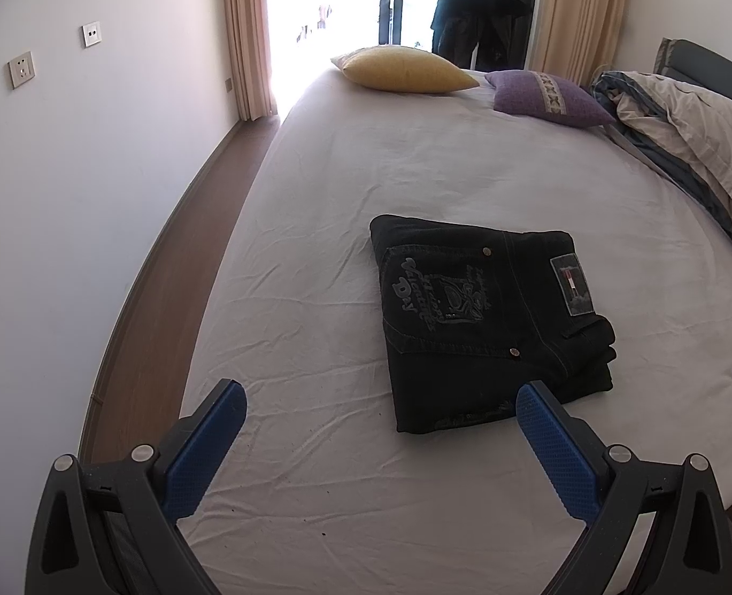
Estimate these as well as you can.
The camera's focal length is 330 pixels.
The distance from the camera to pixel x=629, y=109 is 70.8cm.
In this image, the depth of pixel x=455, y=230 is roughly 36.1cm.
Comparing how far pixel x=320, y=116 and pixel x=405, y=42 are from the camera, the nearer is pixel x=320, y=116.
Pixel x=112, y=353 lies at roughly 88.4cm from the camera.
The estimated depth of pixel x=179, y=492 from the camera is 6.5cm.
